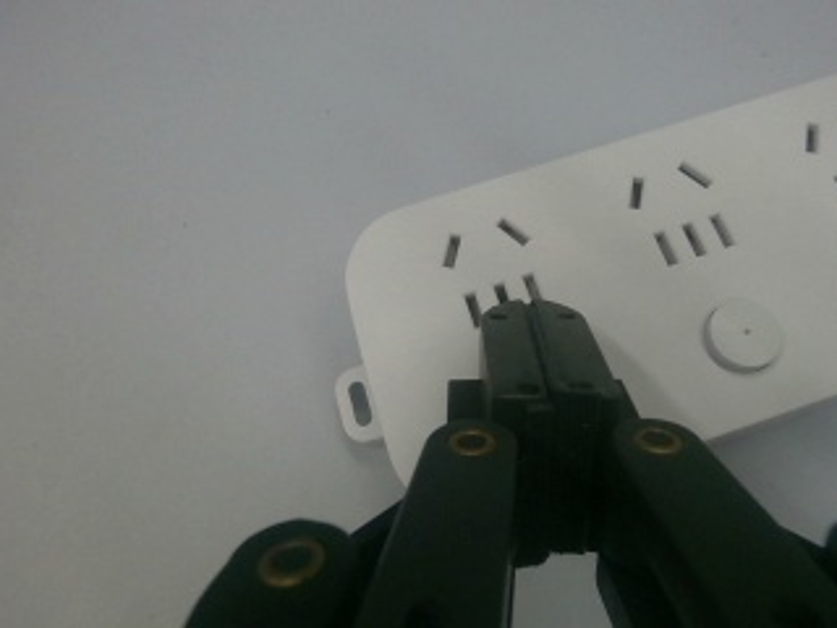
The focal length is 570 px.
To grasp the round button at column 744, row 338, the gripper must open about 1.3 centimetres.
